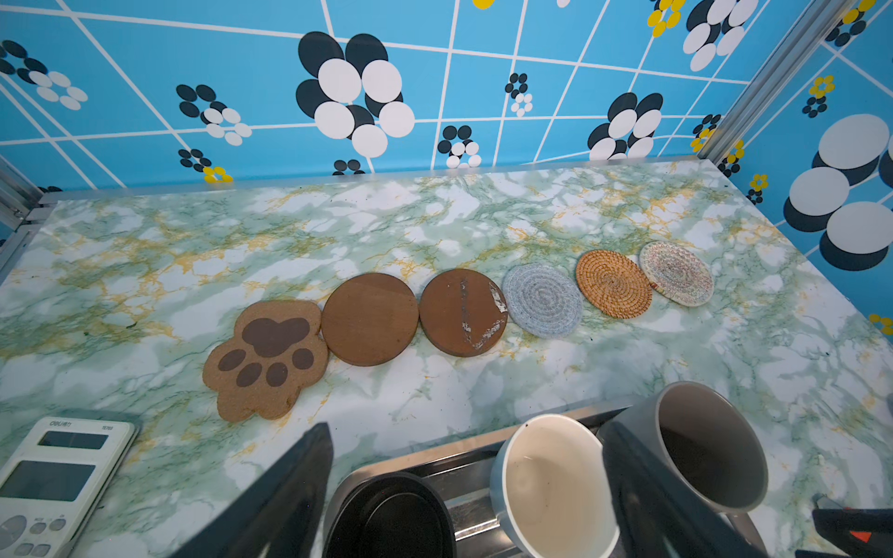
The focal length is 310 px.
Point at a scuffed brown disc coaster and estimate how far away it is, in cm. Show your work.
Location: (463, 312)
Endpoints: (451, 270), (475, 355)
Apparent size = √((475 - 451)² + (355 - 270)²) = 88 px
Physical size ≈ 10.9 cm
Distance from the camera = focal length · physical size / apparent size = 310 · 10.9 / 88 = 38.4 cm
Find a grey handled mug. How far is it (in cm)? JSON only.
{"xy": [686, 423], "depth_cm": 26.7}
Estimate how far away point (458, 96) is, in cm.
49.2
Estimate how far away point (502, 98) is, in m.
0.51
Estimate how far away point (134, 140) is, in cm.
43.1
